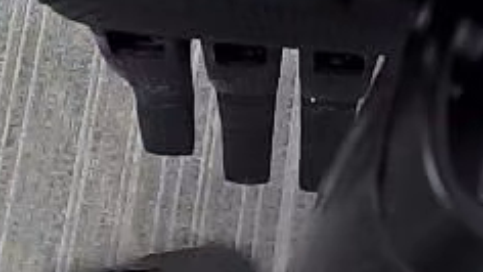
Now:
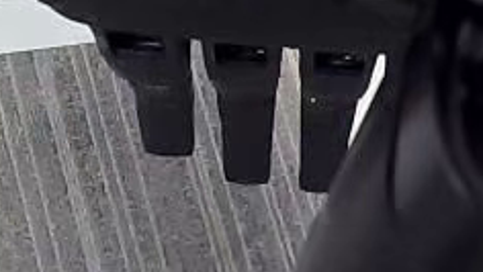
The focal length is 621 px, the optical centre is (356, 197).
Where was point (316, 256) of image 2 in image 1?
on the gripper
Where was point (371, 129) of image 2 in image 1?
on the gripper
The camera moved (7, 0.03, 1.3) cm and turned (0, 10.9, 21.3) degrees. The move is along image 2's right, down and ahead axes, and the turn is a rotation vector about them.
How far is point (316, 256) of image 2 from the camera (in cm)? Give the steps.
Same point in image 1: it moves with the camera, so can't triangulate
Depth by eye: about 7.0 cm
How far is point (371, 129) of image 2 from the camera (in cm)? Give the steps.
Same point in image 1: it moves with the camera, so can't triangulate
Depth by eye: about 6.1 cm
